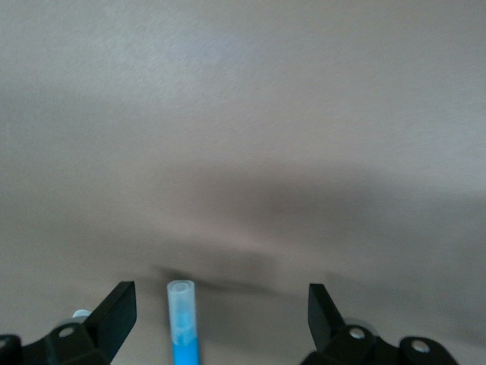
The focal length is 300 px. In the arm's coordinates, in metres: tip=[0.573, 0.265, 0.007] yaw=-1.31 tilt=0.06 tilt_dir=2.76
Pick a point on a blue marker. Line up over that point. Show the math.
Blue marker: pixel (181, 292)
Spot straight below the gripper: (227, 281)
Error right in the picture ≈ -0.026 m
Error up in the picture ≈ -0.004 m
Picture right, in the arm's axes = (cos(yaw), sin(yaw)) = (cos(-1.31), sin(-1.31)) = (0.258, -0.966)
Picture up, in the arm's axes = (-sin(yaw), cos(yaw)) = (0.966, 0.258)
Move = error right × picture right + error up × picture up = -0.026 × (0.258, -0.966) + (-0.004) × (0.966, 0.258) = (-0.011, 0.024) m
Goal = tip + move = (0.573, 0.265) + (-0.011, 0.024) = (0.562, 0.289) m
Distance to move = √((-0.011)² + 0.024²) = 0.026 m
Lined up already (within 0.02 m)? 0.026 ≥ 0.02, so no
